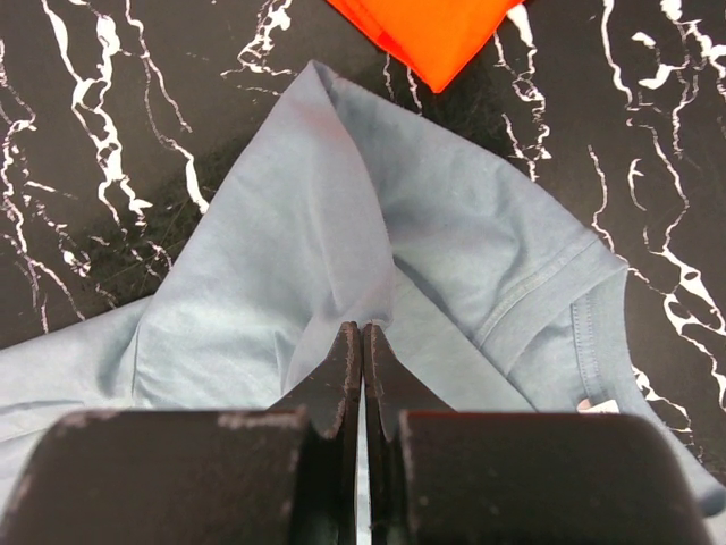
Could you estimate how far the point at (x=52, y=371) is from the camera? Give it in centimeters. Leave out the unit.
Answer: 26.6
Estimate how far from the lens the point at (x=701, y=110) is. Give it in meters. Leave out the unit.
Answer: 0.229
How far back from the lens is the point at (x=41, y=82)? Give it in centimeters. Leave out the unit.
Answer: 25.5
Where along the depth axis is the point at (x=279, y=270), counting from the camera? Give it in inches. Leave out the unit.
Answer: 9.4
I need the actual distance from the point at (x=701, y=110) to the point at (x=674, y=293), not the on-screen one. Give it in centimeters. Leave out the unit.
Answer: 9.7
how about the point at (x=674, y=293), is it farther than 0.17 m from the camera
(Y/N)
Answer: Y
